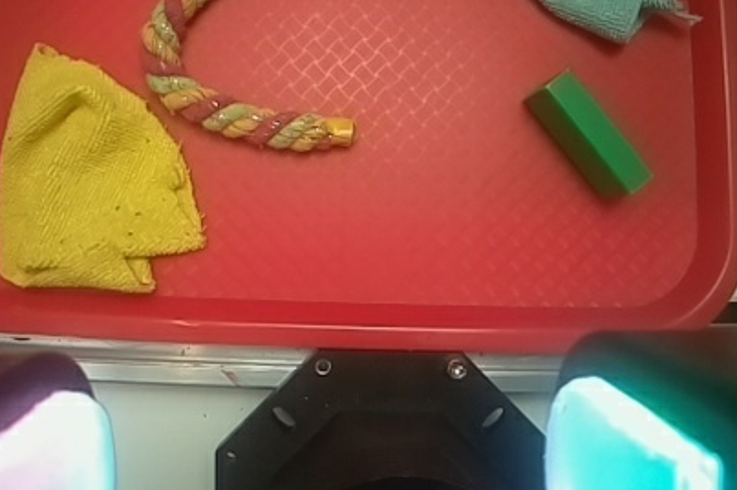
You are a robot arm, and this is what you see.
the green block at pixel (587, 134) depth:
257 mm
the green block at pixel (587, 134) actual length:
60 mm
